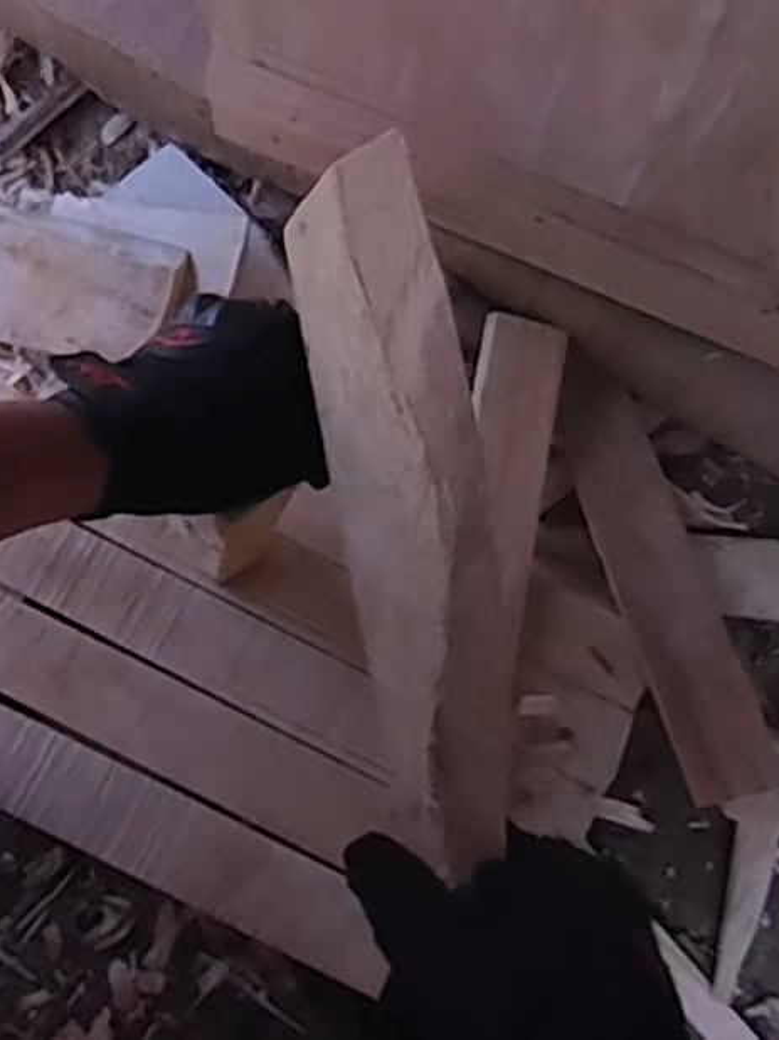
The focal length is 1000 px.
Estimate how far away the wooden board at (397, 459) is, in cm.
36.3
